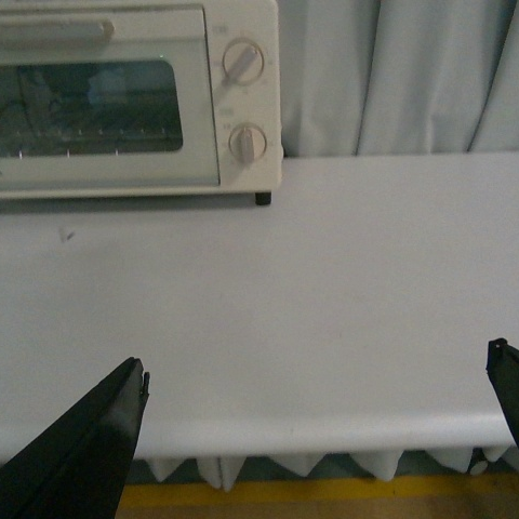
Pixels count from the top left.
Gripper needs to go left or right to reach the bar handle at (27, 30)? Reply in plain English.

Horizontally, the bar handle at (27, 30) is offset from the gripper to the left.

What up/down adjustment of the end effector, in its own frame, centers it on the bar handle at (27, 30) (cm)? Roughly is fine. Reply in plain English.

The TCP, moving up or down in the gripper's own frame to center on the bar handle at (27, 30), needs to go 6 centimeters up.

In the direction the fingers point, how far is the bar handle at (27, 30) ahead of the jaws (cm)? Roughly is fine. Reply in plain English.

The forward offset of the bar handle at (27, 30) from the gripper's fingertips along the tool axis is 38 centimeters.

